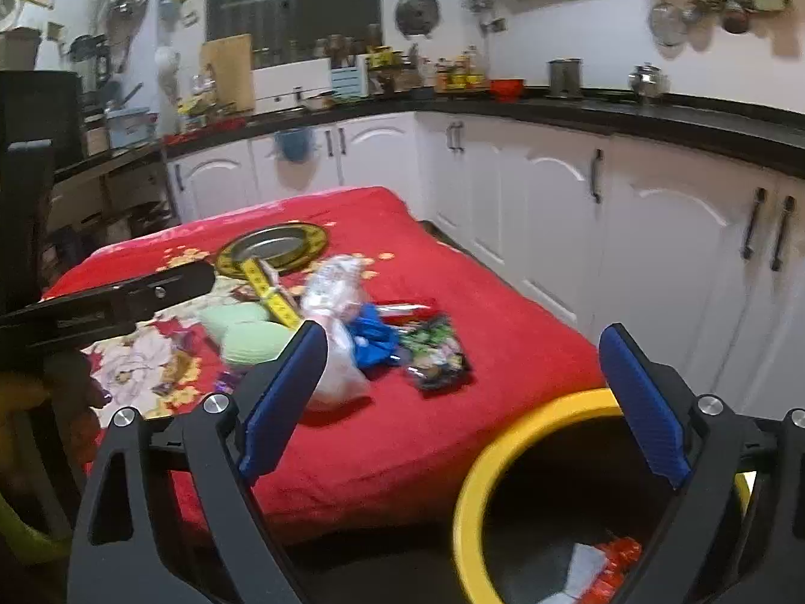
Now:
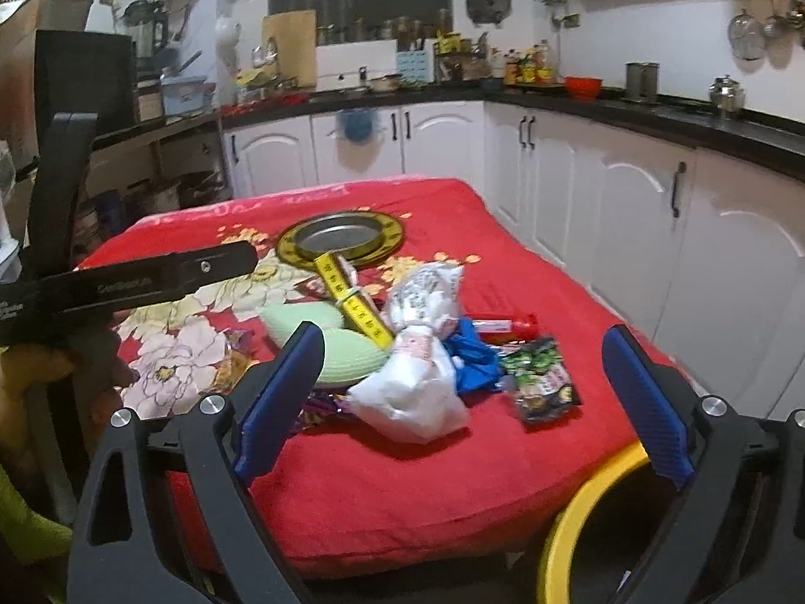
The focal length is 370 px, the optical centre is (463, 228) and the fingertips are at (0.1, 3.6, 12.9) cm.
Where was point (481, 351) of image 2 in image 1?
[381, 330]
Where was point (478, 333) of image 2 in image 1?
[382, 316]
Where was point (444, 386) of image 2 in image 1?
[342, 358]
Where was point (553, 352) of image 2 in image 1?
[446, 327]
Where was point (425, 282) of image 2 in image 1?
[328, 273]
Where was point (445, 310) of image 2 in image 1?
[348, 296]
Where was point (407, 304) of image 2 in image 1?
[313, 293]
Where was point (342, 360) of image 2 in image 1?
[262, 345]
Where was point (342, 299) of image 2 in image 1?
[266, 297]
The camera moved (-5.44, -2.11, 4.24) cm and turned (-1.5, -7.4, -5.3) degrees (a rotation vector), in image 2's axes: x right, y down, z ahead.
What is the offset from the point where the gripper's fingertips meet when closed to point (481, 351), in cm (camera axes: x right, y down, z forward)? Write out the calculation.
Match in image 1: (381, 330)
Lens distortion: too large to triangulate
Depth ≈ 28.5 cm
Right of the camera ≈ 1.4 cm
Down from the camera ≈ 9.8 cm
From the fingertips = (right, down, depth) − fingertips = (1.4, 9.8, 28.5) − (0.1, 3.6, 12.9) = (1.3, 6.2, 15.6) cm
Between the fingers? no
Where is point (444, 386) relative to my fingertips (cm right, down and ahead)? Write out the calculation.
Match in image 1: (342, 358)
Lens distortion: too large to triangulate
Depth ≈ 22.9 cm
Right of the camera ≈ -1.3 cm
Down from the camera ≈ 10.5 cm
From the fingertips = (right, down, depth) − fingertips = (-1.3, 10.5, 22.9) − (0.1, 3.6, 12.9) = (-1.4, 6.9, 10.0) cm
Between the fingers? no
